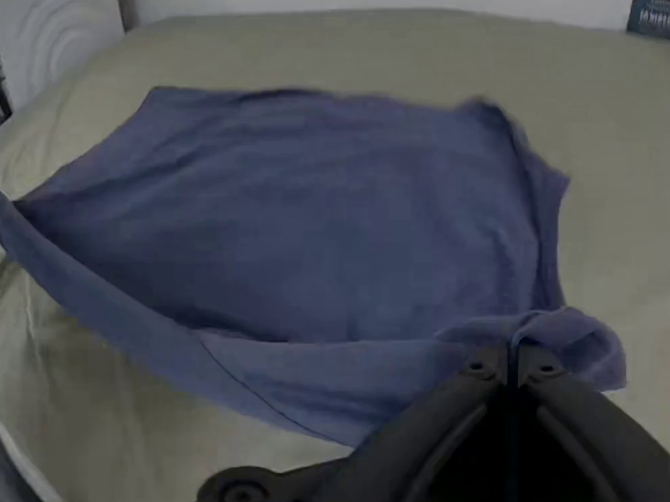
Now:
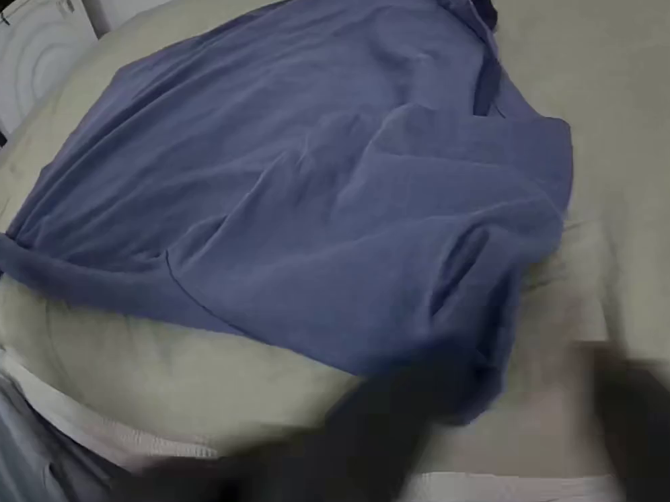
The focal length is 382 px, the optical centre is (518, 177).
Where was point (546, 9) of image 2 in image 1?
[604, 205]
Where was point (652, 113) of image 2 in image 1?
out of view
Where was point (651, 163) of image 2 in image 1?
out of view
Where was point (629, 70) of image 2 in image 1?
out of view
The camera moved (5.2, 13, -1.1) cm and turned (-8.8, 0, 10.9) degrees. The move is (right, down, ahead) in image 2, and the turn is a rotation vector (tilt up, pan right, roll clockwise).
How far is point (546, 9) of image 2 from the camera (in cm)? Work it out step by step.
In image 1: (604, 205)
Lens distortion: too large to triangulate
Estimated depth ≈ 37.2 cm
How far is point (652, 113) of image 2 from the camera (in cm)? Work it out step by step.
In image 1: out of view, so can't triangulate
Estimated depth ≈ 24.8 cm
